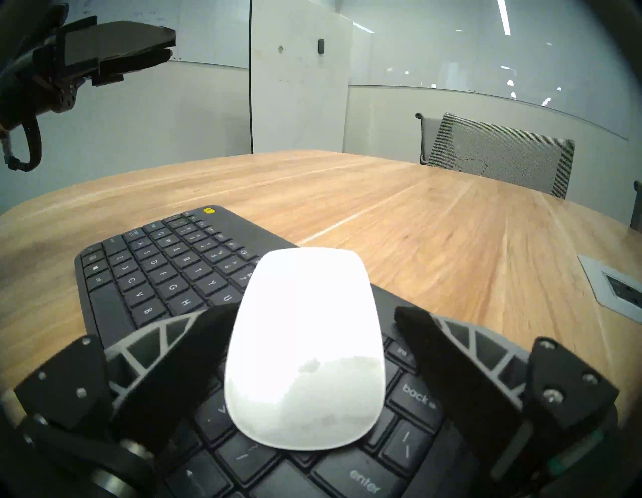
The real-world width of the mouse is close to 5.6 cm.
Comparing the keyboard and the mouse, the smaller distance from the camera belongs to the mouse.
